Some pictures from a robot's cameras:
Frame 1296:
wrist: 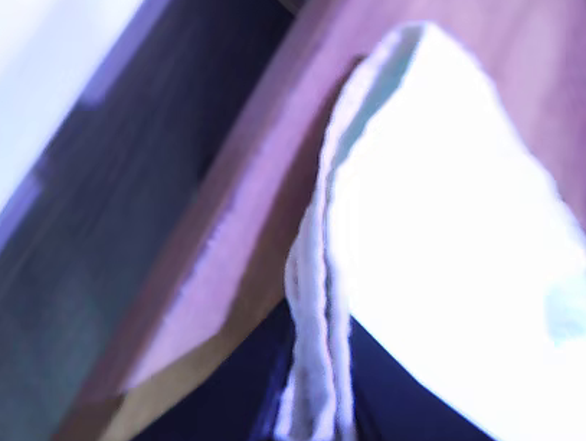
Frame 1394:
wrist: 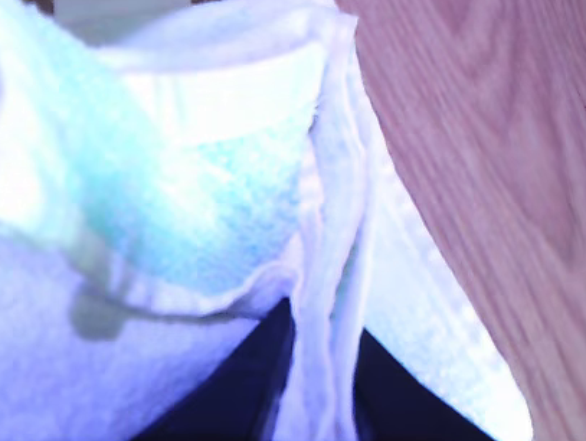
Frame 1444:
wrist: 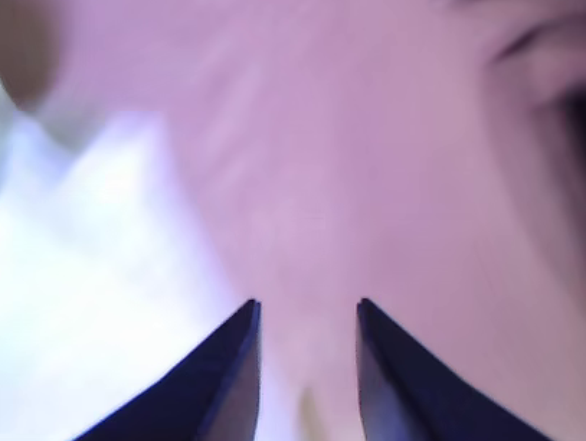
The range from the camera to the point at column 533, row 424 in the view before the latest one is 160 millimeters.
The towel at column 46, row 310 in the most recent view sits 178 millimeters from the camera.
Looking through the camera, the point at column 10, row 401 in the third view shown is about 168 millimeters away.
